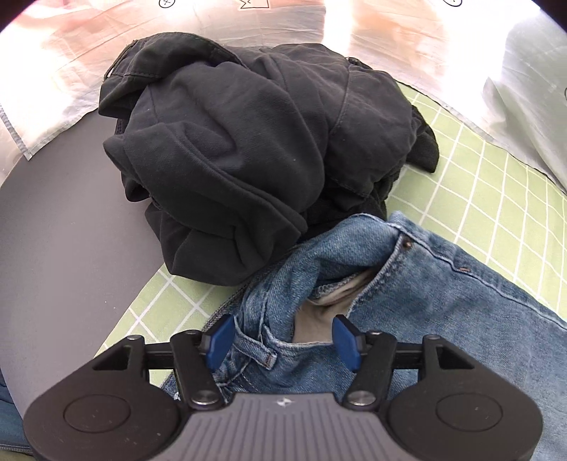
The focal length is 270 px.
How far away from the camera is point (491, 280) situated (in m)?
0.178

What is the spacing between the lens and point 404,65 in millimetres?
282

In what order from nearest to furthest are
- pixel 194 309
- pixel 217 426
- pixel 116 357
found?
pixel 217 426, pixel 116 357, pixel 194 309

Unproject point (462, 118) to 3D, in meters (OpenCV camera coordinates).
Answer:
(0.249, -0.178, 0.260)

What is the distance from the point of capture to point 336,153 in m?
0.152

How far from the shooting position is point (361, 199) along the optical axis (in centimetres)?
18.1

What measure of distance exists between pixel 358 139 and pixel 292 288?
103 mm

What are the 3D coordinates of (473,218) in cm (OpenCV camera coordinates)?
(19.2, -3.1, 20.7)

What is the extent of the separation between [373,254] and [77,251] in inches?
11.24

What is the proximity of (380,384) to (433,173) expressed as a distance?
24.8cm

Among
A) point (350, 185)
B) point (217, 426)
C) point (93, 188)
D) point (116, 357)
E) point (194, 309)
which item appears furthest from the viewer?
point (93, 188)

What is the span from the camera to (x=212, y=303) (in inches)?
8.15

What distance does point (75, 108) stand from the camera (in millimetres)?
286

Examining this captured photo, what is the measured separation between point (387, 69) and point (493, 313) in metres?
0.354

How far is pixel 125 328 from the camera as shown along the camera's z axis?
0.656 ft

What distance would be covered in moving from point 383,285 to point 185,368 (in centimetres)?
14.0

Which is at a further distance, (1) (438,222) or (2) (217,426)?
(1) (438,222)

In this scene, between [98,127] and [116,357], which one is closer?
[116,357]

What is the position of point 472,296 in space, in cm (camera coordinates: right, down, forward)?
(16.4, 3.9, 17.6)

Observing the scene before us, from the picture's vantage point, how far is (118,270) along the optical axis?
8.61 inches

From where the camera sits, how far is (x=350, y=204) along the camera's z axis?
182 mm

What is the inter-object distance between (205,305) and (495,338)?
25.2cm

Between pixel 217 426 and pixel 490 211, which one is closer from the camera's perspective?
pixel 217 426
